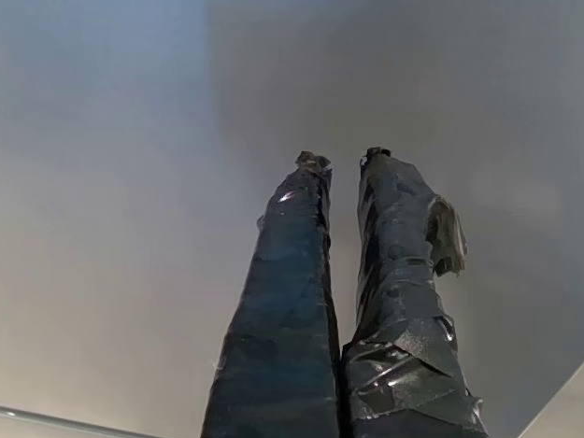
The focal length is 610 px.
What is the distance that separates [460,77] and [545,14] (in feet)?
0.13

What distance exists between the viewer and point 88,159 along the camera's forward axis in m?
0.30

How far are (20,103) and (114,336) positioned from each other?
0.557 feet

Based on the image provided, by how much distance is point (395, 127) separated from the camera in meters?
0.28

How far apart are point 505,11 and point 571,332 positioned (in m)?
0.21

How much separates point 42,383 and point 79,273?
0.13m

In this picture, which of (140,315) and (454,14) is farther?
(140,315)

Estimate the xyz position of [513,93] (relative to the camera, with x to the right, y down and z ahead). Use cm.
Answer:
(9.5, -5.4, 26.8)

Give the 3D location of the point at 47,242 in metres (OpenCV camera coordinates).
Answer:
(-0.136, 0.013, 0.334)

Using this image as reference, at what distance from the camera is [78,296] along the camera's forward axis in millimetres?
363

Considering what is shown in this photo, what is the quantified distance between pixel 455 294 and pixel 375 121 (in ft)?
0.41

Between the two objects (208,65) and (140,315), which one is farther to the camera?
(140,315)

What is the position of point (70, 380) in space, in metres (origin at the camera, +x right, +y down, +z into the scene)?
(-0.157, 0.114, 0.423)

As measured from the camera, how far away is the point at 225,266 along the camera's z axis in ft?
1.12

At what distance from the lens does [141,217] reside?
0.32 metres

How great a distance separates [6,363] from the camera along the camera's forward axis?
0.41m

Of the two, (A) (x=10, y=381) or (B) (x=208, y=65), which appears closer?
(B) (x=208, y=65)

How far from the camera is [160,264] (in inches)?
13.48

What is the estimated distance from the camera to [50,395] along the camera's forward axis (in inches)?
17.21

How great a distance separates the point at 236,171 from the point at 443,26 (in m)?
0.11

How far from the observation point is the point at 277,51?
0.26 meters
